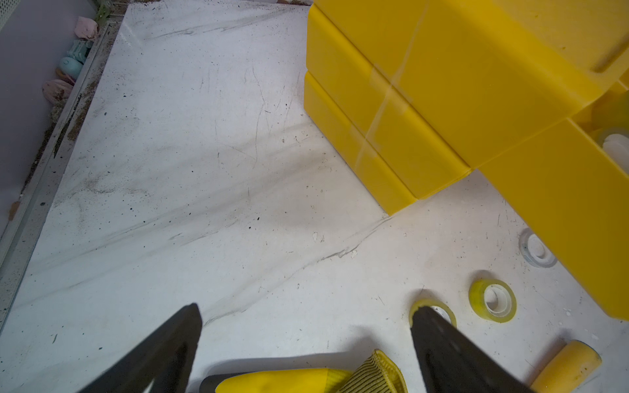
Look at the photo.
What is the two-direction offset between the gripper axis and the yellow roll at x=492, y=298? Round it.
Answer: 24 cm to the right / 15 cm down.
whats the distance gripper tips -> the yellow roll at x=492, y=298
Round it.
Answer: 31 cm.
